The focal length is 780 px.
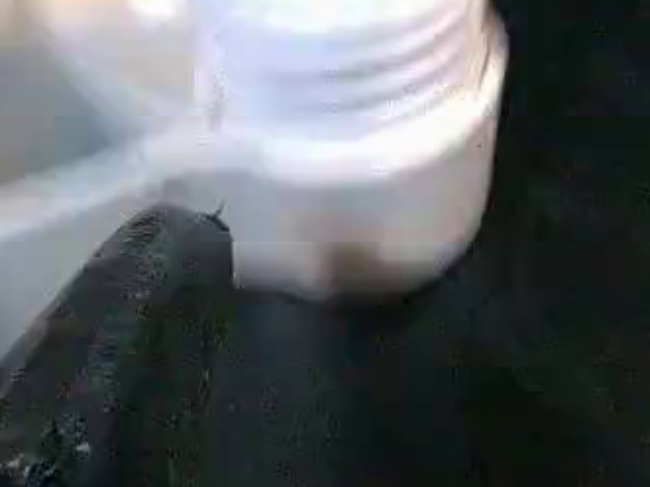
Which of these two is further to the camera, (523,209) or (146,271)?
(523,209)

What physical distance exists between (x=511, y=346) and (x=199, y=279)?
0.253 ft

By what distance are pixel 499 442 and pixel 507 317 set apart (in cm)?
2.6

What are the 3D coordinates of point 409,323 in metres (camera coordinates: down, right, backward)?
(0.016, 0.017, -0.155)

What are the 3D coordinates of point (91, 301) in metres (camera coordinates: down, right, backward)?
(0.006, -0.023, -0.081)

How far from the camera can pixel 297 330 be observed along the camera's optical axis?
0.158 meters

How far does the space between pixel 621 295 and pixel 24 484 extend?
120 millimetres

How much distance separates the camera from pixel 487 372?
145 mm

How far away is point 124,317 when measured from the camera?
0.079 m

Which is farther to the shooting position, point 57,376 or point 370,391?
point 370,391

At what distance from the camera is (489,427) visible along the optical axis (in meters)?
0.138

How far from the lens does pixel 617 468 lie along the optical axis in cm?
12.9

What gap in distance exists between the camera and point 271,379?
15.1 cm

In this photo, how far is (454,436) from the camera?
0.138 m

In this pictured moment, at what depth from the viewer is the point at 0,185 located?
7.75 inches

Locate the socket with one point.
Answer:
(344,160)

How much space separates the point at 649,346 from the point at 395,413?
0.162ft
